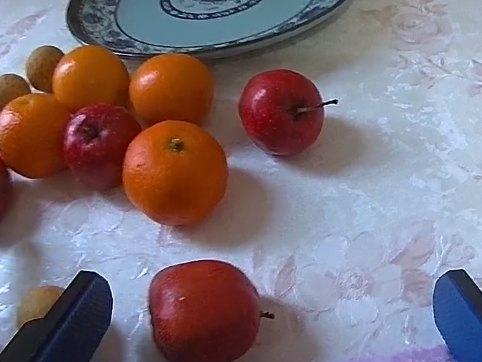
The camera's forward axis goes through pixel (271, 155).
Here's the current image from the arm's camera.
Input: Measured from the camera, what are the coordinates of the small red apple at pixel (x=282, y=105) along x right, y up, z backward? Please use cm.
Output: (0.3, 1.7, -14.2)
